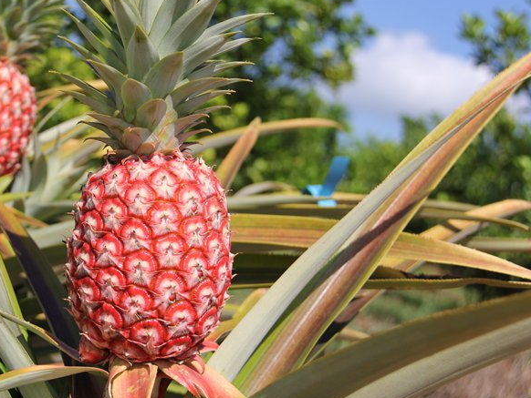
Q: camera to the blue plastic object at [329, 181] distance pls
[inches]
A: 41.9 inches
